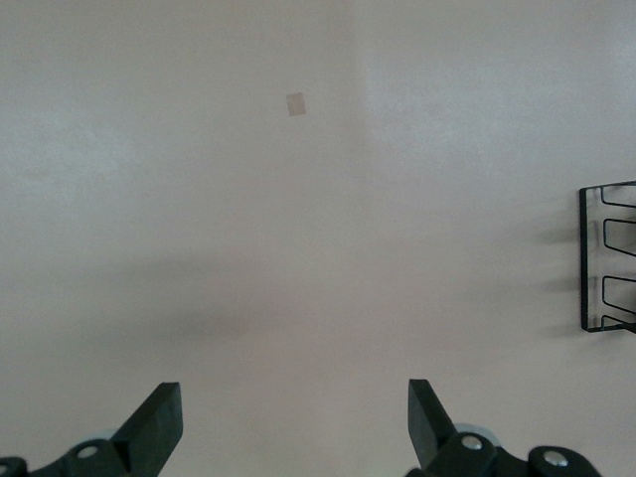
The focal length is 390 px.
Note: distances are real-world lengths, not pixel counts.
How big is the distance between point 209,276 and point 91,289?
0.180 metres

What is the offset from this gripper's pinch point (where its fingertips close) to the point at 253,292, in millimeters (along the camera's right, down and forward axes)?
(-92, 13, 422)

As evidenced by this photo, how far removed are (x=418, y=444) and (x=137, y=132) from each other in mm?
557

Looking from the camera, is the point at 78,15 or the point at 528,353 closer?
the point at 78,15

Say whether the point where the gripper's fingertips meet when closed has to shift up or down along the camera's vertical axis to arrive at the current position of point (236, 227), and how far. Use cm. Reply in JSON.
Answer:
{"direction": "up", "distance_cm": 8.6}

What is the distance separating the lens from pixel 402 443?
631 millimetres

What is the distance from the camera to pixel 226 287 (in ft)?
1.915

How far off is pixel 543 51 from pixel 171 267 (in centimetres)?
62.2

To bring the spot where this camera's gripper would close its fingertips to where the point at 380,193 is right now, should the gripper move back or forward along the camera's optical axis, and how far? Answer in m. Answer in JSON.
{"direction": "forward", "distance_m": 0.402}

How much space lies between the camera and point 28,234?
565mm

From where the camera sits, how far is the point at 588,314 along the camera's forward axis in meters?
0.602

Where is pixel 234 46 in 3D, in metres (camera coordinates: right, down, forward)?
(-0.121, -0.272, 0.530)

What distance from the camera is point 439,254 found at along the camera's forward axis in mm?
583

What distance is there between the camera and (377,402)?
2.030 ft

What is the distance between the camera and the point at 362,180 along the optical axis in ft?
1.847

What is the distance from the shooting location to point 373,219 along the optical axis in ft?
1.878

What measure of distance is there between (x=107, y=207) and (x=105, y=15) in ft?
0.858

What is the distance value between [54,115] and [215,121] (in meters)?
0.227

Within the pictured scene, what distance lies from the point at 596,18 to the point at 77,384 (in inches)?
37.06

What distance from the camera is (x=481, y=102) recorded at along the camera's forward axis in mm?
549

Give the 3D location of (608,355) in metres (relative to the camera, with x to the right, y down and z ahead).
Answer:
(0.463, 0.181, 0.614)

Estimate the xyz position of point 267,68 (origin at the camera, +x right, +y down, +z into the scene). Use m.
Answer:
(-0.074, -0.244, 0.536)

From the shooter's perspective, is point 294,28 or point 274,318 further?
point 274,318

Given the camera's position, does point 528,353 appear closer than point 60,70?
No

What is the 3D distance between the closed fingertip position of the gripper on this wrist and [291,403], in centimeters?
49.4
